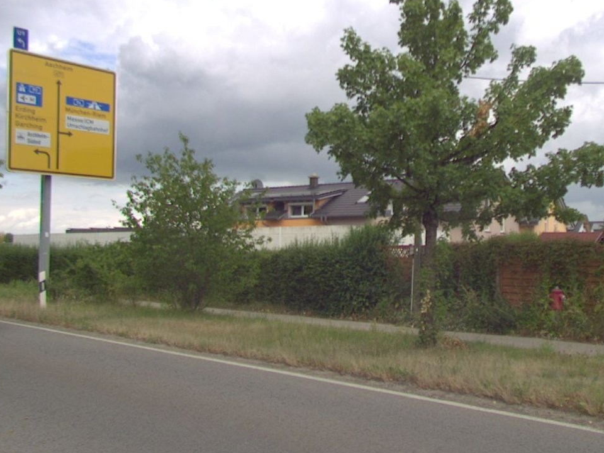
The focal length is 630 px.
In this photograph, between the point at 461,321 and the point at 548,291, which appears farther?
the point at 461,321

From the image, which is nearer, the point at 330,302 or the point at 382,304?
the point at 382,304

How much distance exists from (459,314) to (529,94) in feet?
21.8

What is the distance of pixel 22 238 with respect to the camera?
3426cm

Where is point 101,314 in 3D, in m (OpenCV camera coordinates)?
(-4.44, 1.91, 14.52)

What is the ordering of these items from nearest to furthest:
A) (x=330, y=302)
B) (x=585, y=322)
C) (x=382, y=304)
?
(x=585, y=322), (x=382, y=304), (x=330, y=302)

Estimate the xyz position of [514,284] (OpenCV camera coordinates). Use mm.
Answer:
(5061, 1351, 14541)

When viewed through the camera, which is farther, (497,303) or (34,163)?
(34,163)

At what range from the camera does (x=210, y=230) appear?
1518 cm

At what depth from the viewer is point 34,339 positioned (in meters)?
11.3

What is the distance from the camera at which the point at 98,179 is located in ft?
70.6

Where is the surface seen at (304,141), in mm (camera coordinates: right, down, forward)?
(64, -1249, 9516)

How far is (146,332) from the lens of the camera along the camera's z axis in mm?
11166

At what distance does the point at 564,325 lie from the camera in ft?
42.2

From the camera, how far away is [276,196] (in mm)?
42990

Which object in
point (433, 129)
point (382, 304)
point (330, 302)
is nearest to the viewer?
point (433, 129)

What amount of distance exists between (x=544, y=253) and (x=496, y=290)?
5.06 feet

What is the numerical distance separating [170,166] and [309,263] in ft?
20.6

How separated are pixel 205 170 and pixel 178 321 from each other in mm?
3039

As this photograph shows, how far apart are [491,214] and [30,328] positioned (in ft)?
30.0

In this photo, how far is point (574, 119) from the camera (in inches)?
318

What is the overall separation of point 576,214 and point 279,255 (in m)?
10.7

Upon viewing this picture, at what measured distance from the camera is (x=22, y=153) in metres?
19.8
